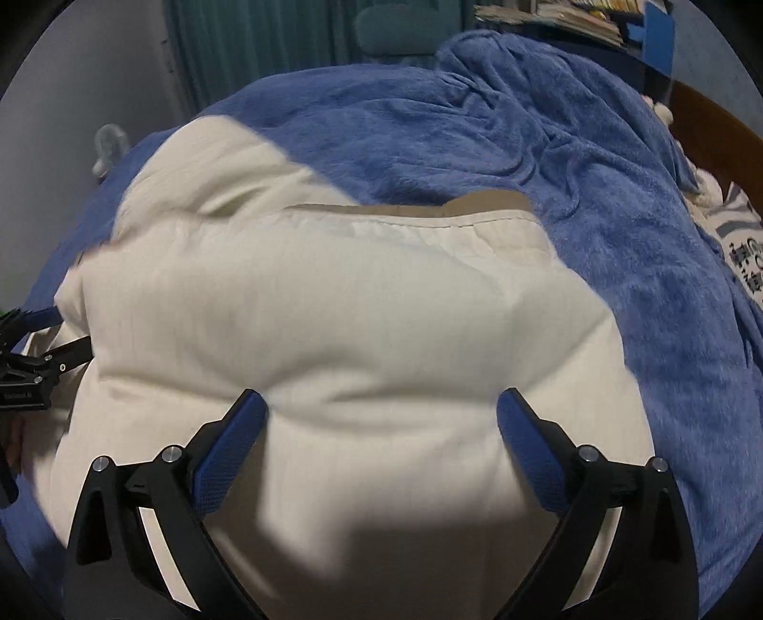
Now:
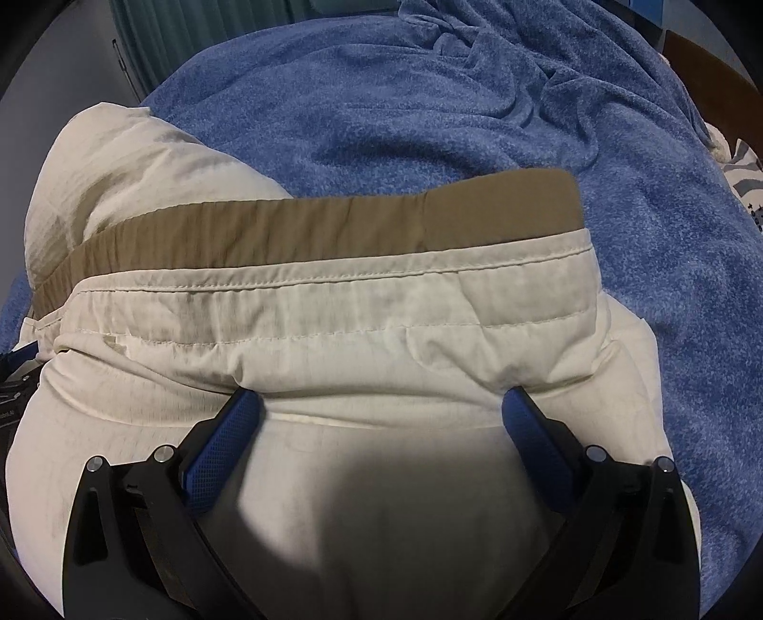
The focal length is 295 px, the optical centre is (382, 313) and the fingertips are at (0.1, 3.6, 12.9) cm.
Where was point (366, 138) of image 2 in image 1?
[411, 188]
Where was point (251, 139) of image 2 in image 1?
[321, 172]
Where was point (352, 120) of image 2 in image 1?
[403, 174]
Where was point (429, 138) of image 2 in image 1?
[453, 193]
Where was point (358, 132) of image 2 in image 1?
[407, 183]
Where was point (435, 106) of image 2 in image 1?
[459, 166]
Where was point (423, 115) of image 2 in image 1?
[450, 174]
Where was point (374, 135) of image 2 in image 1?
[418, 187]
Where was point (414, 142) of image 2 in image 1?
[444, 195]
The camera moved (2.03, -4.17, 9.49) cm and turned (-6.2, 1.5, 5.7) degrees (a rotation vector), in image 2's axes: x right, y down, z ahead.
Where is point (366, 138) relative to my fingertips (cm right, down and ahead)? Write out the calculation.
Match in image 1: (411, 188)
Lens distortion: too large to triangulate
Depth: about 17.8 cm
Right of the camera: about -1.1 cm
Down from the camera: about -12.1 cm
Offset = (right, down, depth) - fingertips = (-1.1, -12.1, 17.8) - (0.1, 3.6, 12.9) = (-1.2, -15.7, 4.9) cm
If I closed now, would that point be between the fingertips? no
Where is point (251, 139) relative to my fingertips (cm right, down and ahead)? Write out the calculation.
Match in image 1: (321, 172)
Lens distortion: too large to triangulate
Depth: about 23.0 cm
Right of the camera: about -12.8 cm
Down from the camera: about -17.0 cm
Offset = (right, down, depth) - fingertips = (-12.8, -17.0, 23.0) - (0.1, 3.6, 12.9) = (-12.9, -20.6, 10.1) cm
If I closed now, would that point be between the fingertips? no
